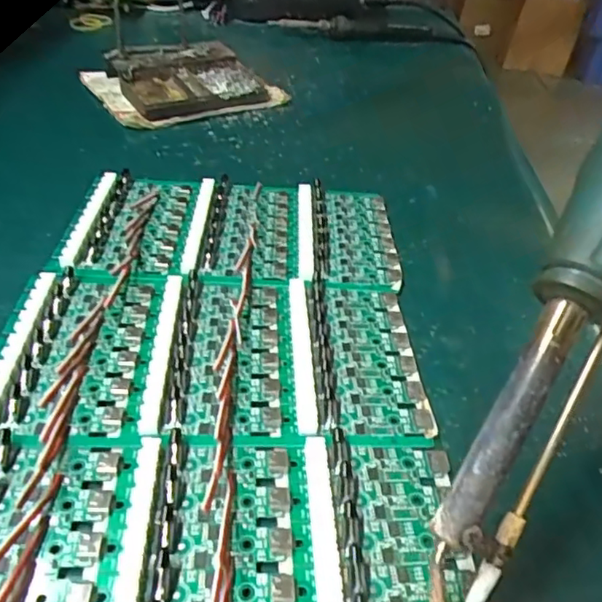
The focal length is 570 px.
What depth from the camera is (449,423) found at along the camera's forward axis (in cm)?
24.8

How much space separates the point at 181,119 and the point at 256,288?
0.22m

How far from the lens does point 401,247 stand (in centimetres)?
34.6

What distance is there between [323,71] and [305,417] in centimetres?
44.2

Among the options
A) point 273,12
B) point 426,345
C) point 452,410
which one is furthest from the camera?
point 273,12

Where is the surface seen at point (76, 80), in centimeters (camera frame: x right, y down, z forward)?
(-19.3, -19.0, 49.3)

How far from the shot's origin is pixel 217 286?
0.988 feet

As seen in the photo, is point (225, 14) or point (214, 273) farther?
point (225, 14)

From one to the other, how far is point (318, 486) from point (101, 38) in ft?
1.87

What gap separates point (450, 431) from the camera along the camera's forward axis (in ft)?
0.80

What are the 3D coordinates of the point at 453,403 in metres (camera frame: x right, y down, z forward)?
(0.068, 0.046, 0.257)

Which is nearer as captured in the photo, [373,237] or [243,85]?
[373,237]

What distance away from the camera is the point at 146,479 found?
0.21 m

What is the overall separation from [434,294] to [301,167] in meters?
0.15

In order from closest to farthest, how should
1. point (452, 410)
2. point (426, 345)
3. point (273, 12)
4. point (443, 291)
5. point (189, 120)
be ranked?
point (452, 410), point (426, 345), point (443, 291), point (189, 120), point (273, 12)

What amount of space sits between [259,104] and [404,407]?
0.33 meters

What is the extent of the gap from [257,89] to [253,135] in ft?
0.20

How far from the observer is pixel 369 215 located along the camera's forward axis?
1.204 ft

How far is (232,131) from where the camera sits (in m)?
0.45

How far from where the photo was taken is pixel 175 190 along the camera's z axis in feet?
1.22

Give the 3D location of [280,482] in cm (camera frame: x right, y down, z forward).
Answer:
(-0.8, 6.9, 21.7)

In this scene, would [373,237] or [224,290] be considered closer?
[224,290]

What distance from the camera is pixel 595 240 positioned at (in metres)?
0.18
